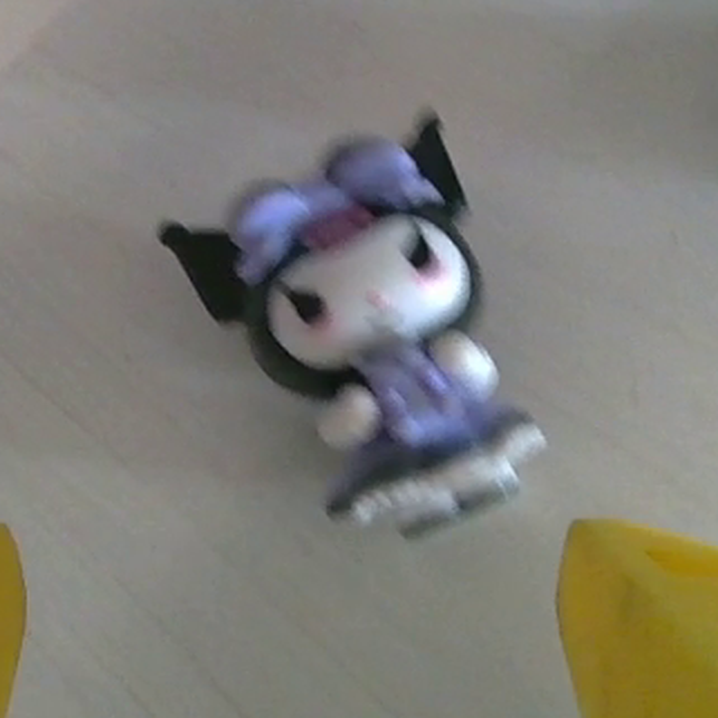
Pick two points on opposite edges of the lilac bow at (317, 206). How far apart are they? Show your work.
True size ~ 3.1 cm
Opposite edges: (234, 241), (415, 165)
Size in the image = sqrt((415 - 234)**2 + (241 - 165)**2) = 196 px
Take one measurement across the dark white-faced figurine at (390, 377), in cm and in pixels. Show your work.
True size ~ 5.7 cm
Opposite edges: (300, 182), (455, 517)
Size in the image = sqrt((455 - 300)**2 + (517 - 182)**2) = 369 px
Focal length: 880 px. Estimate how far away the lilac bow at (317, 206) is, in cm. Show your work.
Distance = focal length * true size / size in the image = 880 * 3.1 / 196 = 13.9 cm
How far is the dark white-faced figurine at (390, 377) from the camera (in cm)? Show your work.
Distance = focal length * true size / size in the image = 880 * 5.7 / 369 = 13.6 cm
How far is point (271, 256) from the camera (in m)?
0.134
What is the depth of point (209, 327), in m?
0.164
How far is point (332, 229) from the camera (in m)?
0.134
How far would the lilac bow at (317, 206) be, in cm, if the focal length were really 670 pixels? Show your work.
Distance = focal length * true size / size in the image = 670 * 3.1 / 196 = 10.6 cm
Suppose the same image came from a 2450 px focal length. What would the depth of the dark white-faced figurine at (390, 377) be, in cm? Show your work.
Distance = focal length * true size / size in the image = 2450 * 5.7 / 369 = 37.8 cm
